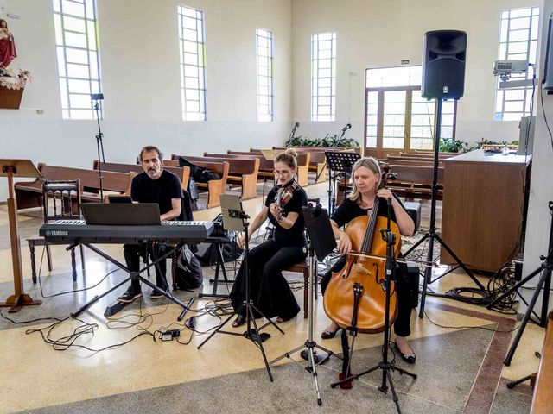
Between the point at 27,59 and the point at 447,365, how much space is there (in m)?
8.77

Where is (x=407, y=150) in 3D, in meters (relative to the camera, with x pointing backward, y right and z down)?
(-13.91, 3.86, -1.67)

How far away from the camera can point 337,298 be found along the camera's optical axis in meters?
2.52

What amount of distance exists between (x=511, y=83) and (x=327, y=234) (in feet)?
9.58

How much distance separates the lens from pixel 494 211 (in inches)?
159

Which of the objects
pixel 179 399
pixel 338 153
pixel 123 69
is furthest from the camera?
pixel 123 69

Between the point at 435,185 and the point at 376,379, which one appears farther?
the point at 435,185

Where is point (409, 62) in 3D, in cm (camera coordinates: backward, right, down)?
(-1352, 383, -415)

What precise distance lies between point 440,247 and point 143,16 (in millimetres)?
8705

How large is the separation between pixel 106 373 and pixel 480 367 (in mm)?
2105

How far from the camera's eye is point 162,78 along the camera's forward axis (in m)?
11.1

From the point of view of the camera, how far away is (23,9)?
8391mm

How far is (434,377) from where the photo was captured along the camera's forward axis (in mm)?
2568

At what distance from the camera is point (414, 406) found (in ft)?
7.53

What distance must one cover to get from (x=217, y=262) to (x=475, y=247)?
89.2 inches

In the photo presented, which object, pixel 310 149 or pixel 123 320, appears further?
pixel 310 149

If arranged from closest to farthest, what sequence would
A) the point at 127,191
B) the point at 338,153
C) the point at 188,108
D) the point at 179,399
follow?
the point at 179,399, the point at 338,153, the point at 127,191, the point at 188,108

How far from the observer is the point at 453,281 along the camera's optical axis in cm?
413

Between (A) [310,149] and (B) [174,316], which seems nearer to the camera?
(B) [174,316]

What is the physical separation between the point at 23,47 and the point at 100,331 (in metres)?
7.27

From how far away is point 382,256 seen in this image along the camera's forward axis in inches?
92.4

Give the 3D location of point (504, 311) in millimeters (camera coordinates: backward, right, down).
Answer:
(-3455, 1668, 769)

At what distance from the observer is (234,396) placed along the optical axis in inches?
94.2
